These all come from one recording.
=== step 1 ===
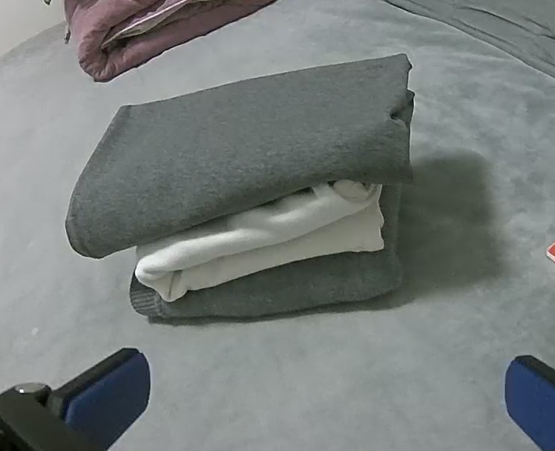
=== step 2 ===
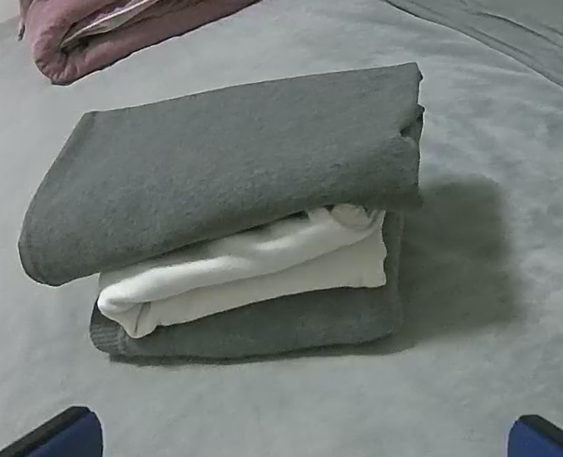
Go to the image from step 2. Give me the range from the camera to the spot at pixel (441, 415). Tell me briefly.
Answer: 0.288 m.
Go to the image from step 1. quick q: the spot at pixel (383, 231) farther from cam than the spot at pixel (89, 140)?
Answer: no
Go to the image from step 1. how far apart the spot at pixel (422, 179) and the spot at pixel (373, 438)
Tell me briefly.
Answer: approx 0.211 m
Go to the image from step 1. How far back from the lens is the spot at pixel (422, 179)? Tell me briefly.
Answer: I'd estimate 0.408 m.
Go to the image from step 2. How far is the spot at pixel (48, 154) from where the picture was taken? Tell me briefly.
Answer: About 0.653 m from the camera.
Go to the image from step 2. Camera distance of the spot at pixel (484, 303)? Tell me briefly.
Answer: About 0.334 m.
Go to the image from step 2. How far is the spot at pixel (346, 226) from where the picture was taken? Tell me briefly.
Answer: I'd say 0.294 m.
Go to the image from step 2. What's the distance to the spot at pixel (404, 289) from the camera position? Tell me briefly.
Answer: It's roughly 0.362 m from the lens.
